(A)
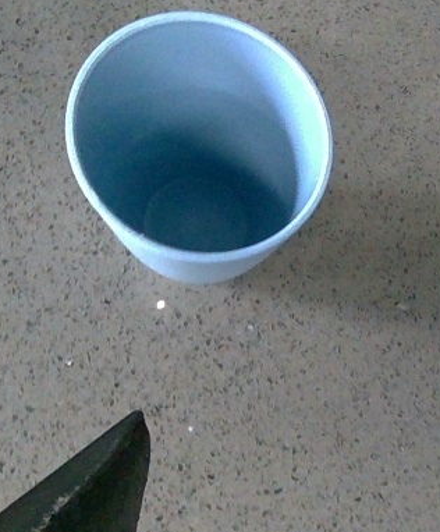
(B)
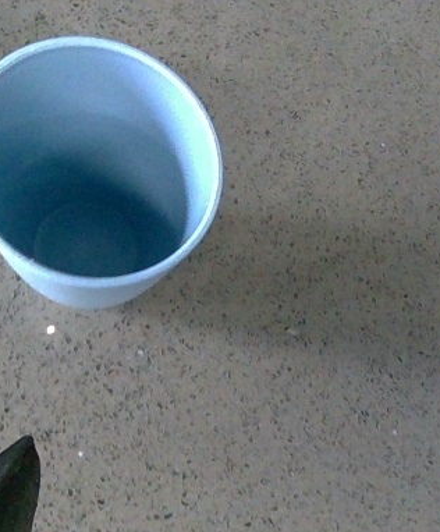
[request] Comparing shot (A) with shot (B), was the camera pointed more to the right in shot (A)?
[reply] no
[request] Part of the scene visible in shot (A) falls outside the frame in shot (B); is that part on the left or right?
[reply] left
